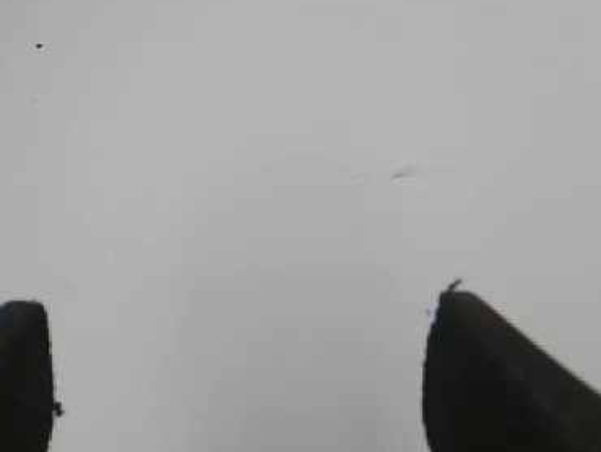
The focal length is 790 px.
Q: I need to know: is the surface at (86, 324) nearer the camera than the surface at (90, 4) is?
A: yes
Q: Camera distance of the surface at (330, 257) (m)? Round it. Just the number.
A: 0.38
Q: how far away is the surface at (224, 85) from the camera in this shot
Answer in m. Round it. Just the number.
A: 0.43
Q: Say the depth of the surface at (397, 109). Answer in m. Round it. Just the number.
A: 0.43
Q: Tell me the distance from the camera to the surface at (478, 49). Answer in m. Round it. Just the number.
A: 0.45
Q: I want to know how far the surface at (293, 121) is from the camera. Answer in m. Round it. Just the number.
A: 0.42
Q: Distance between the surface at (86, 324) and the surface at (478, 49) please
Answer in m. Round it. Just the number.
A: 0.26
